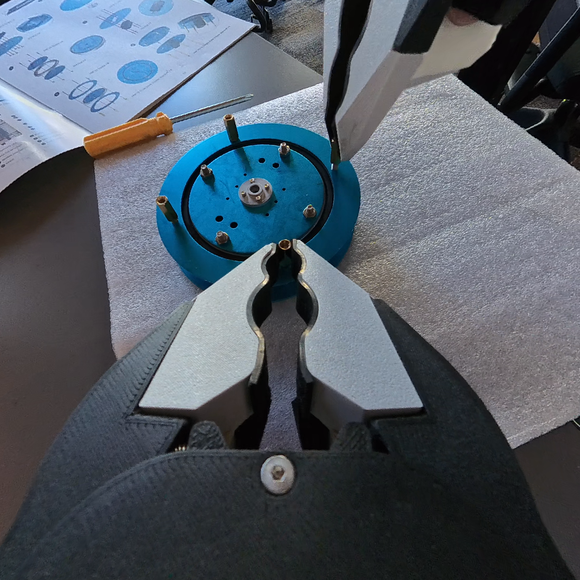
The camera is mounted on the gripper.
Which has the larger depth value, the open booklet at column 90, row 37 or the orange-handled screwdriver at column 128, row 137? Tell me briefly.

My answer is the open booklet.

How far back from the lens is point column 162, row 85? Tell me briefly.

Roughly 26.3 cm.

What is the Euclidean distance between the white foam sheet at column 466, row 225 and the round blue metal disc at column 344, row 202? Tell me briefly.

Somewhere around 7.9 cm.

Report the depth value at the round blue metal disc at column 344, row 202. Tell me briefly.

Depth: 16.3 cm.

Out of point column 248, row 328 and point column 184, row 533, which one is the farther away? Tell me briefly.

It would be point column 248, row 328.

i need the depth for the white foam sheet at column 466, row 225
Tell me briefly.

Depth: 17.7 cm.

